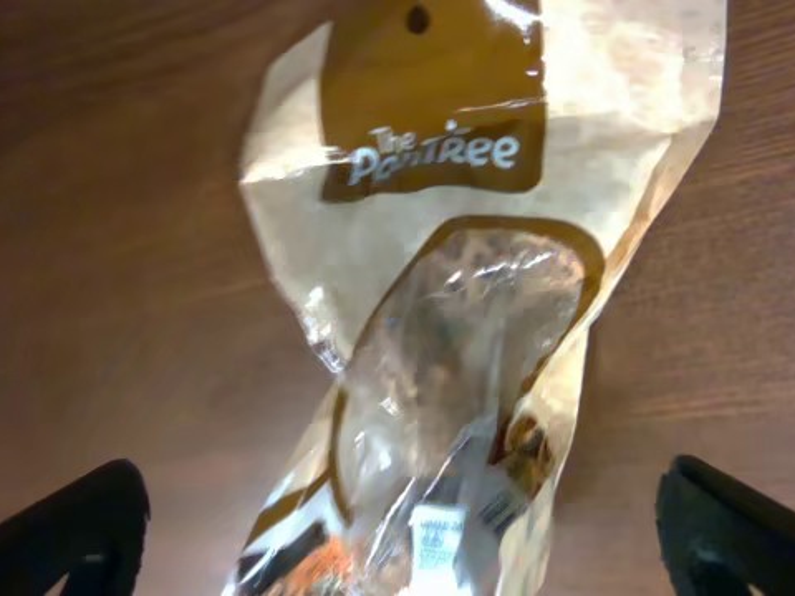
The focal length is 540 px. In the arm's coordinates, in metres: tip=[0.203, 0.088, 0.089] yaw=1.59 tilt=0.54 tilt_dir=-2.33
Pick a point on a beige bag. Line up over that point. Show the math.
Beige bag: at (477, 133)
Spot straight below the gripper: (506, 396)
Offset right in the picture ≈ -0.011 m
Offset up in the picture ≈ 0.076 m
Picture right, in the arm's axes = (cos(yaw), sin(yaw)) = (cos(1.59), sin(1.59)) = (-0.019, 1.000)
Picture up, in the arm's axes = (-sin(yaw), cos(yaw)) = (-1.000, -0.019)
Move = offset right · picture right + offset up · picture up = -0.011 · (-0.019, 1.000) + 0.076 · (-1.000, -0.019) = (-0.076, -0.012) m
Target = tip + move = (0.203, 0.088) + (-0.076, -0.012) = (0.127, 0.076) m
Length of the move = √((-0.076)² + (-0.012)²) = 0.077 m
Lined up already (within 0.02 m)? 0.077 ≥ 0.02, so no
